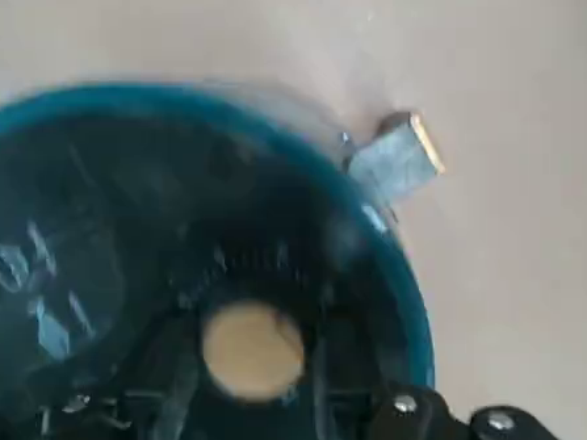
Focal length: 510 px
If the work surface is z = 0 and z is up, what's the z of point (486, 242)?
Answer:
It's 0.0 cm up.
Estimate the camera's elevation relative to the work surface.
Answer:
It's 42.2 cm up.
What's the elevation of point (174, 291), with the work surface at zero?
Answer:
Its height is 26.3 cm.
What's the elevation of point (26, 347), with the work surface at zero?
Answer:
It's 26.3 cm up.
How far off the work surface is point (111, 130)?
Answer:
Its height is 26.3 cm.
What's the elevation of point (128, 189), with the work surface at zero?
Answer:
Its height is 26.3 cm.
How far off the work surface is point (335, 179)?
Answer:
It's 26.0 cm up.
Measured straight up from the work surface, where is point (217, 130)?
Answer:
Its height is 26.3 cm.
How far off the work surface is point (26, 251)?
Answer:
Its height is 26.3 cm.
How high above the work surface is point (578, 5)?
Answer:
Its height is 0.0 cm.
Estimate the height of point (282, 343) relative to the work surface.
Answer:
It's 28.3 cm up.
